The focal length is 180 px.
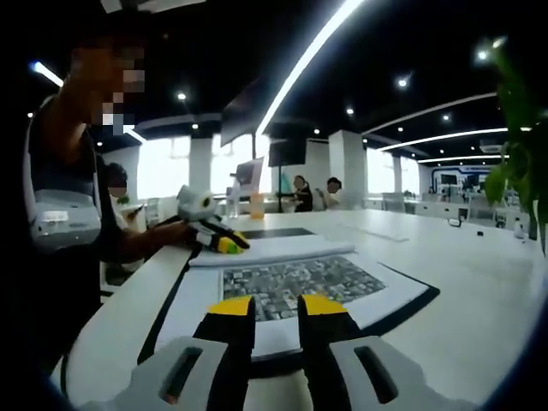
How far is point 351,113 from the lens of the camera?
3.403 metres

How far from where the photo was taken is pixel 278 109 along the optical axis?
363.8 centimetres

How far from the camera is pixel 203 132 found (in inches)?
170.13

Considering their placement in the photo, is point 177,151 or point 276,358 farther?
point 177,151

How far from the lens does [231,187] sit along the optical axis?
0.864 m

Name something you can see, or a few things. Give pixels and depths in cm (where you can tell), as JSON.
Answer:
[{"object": "person", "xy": [92, 90]}, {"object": "orange cup", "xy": [257, 205], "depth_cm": 83.9}, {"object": "patterned page", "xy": [295, 282], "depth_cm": 21.6}]

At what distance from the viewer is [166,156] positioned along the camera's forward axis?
4161 mm

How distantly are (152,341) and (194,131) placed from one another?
203.39 inches

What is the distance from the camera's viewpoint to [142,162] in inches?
157.17

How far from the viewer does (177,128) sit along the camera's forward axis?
3860mm

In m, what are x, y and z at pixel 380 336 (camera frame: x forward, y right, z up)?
(0.106, 0.087, -0.104)

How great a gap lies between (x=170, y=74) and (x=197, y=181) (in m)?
2.861

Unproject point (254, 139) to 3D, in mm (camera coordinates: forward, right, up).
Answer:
(1249, -154, 531)

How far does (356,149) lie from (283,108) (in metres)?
2.251

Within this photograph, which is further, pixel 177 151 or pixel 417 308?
pixel 177 151

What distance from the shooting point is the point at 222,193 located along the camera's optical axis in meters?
4.523

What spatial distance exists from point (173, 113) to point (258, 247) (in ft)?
13.985

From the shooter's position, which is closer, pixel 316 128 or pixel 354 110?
pixel 354 110
